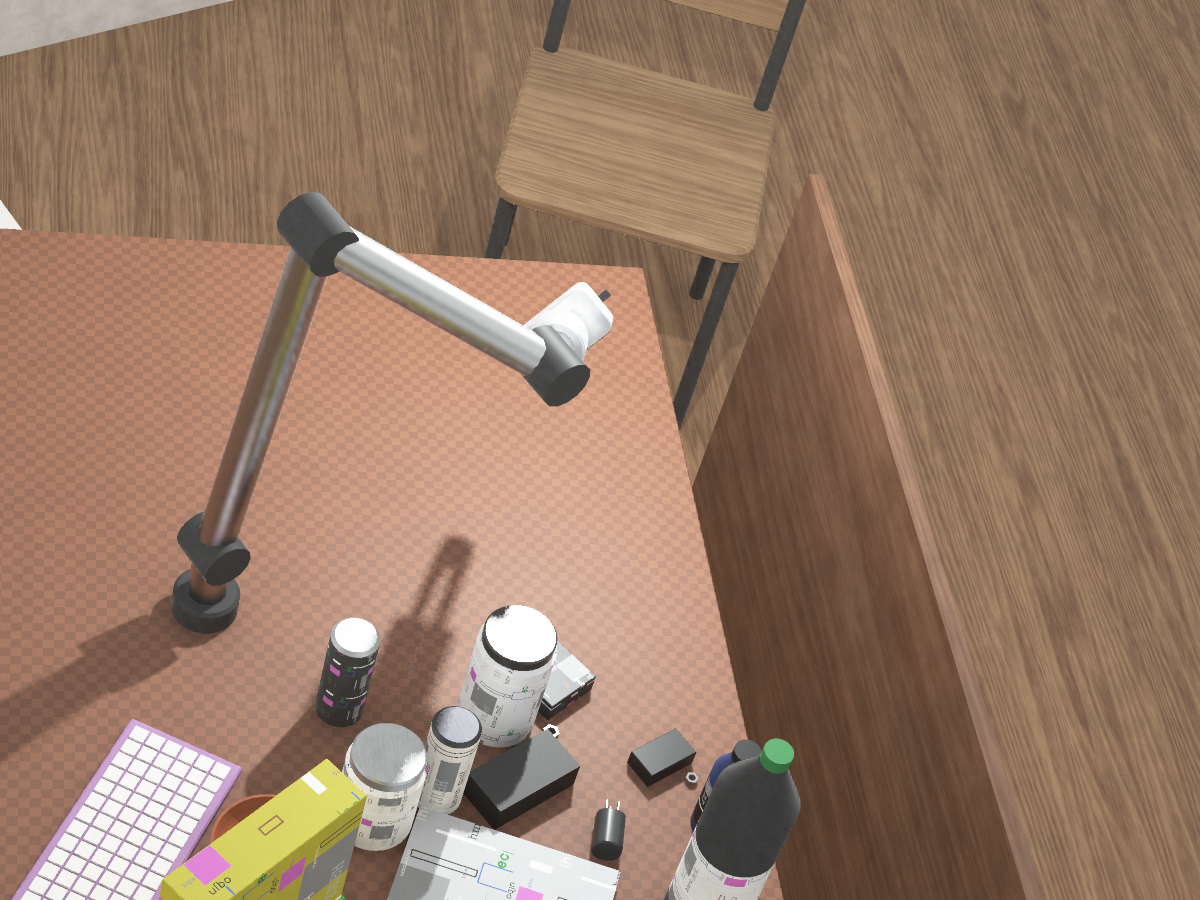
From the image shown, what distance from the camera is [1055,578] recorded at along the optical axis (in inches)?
163.99

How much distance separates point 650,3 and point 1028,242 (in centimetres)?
96.3

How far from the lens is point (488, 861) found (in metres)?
2.488

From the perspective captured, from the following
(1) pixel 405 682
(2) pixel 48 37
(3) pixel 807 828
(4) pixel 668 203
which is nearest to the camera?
(1) pixel 405 682

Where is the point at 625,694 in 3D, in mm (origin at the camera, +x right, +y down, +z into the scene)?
(29, 278, 2699)

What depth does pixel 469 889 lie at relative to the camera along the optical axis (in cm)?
246.0

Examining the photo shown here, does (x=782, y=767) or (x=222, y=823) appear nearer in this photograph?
(x=782, y=767)

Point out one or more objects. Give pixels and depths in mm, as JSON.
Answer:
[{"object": "keyboard", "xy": [133, 820], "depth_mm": 2426}, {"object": "jar", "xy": [509, 673], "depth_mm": 2510}]

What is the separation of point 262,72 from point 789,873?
2.193 meters

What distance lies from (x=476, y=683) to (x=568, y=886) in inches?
9.34

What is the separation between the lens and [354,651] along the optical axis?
97.88 inches

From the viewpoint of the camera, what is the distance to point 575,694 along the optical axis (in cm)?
266.1

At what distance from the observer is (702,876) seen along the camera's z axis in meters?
2.397

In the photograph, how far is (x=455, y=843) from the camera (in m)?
2.494

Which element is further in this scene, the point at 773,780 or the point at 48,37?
the point at 48,37

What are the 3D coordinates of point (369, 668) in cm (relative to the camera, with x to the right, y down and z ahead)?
(-24.4, 23.1, 251.4)

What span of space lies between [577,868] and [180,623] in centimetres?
51.9

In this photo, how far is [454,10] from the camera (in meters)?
4.890
